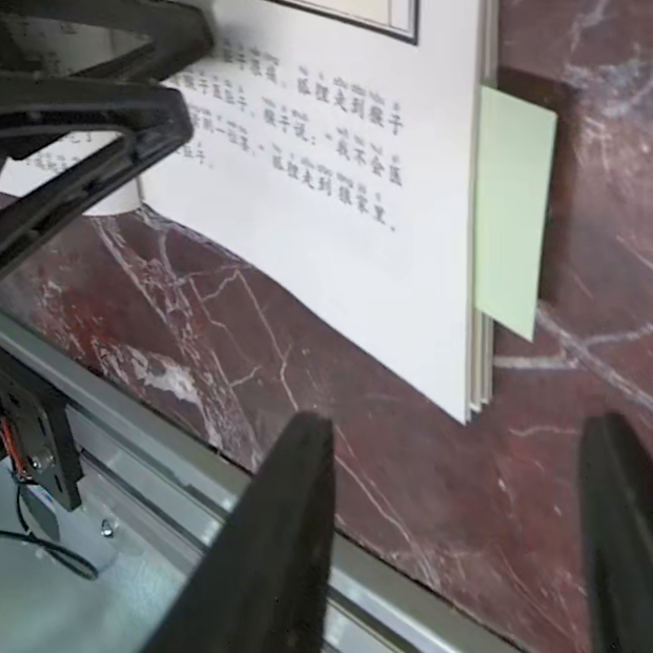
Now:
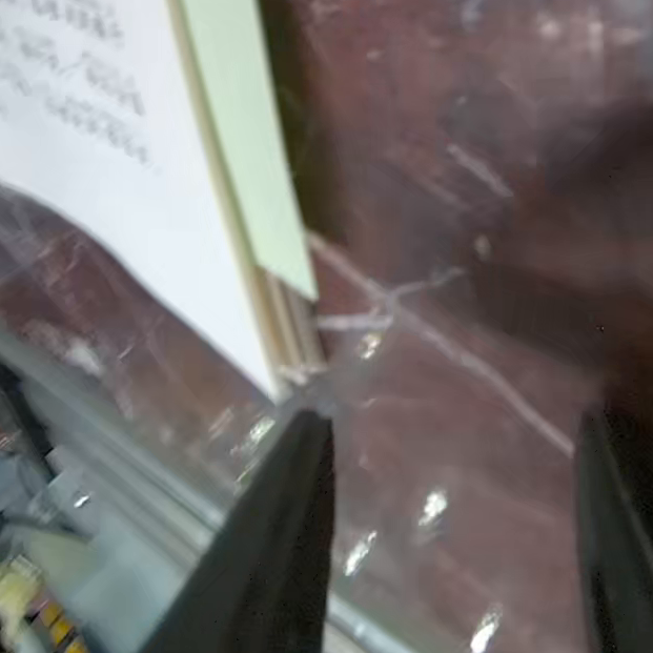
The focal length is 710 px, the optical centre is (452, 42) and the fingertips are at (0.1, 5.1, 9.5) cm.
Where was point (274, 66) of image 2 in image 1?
[552, 169]
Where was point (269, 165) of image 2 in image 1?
[525, 237]
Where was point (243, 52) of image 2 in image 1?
[532, 157]
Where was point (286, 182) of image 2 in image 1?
[537, 250]
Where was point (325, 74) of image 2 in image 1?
[580, 178]
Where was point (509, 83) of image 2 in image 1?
out of view
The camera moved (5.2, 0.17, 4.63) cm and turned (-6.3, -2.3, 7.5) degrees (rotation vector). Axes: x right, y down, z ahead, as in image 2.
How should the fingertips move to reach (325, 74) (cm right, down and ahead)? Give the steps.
Match in image 1: (580, 178)
Lens distortion: small
With the camera's turn undone = (580, 178) rotated by (6.3, 2.3, -7.5) degrees = (619, 80)
Parallax in x = 619 − 325 = 294 px
Pixels from centre = 619 − 452 = 167 px
Depth = (focal length × move right − pixels from centre × move ahead) / parallax = (710 × 5.2 − 167 × 4.63) / 294 = (3692 − 773.21) / 294 = 2918.79 / 294 = 9.9 cm
Right of the camera = (x − centre x) × depth / focal length = (325 − 452) × 9.9 / 710 = -1.8 cm
Down from the camera = (y − centre y) × depth / focal length = (74 − 42) × 9.9 / 710 = 0.4 cm
Offset = (right, down, depth) − fingertips = (-1.8, 0.4, 9.9) − (0.1, 5.1, 9.5) = (-1.9, -4.7, 0.4) cm
Would closing now pinch that exact spot? no
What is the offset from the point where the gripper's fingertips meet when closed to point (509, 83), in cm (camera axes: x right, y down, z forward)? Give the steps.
Match in image 1: out of view, so can't triangulate
Estimated depth ≈ 8.0 cm
Right of the camera = (x − centre x) × depth / focal length = (509 − 452) × 8.0 / 710 = 0.6 cm
Down from the camera = (y − centre y) × depth / focal length = (83 − 42) × 8.0 / 710 = 0.5 cm
Offset = (right, down, depth) − fingertips = (0.6, 0.5, 8.0) − (0.1, 5.1, 9.5) = (0.5, -4.6, -1.5) cm
Would closing now pinch that exact spot? no
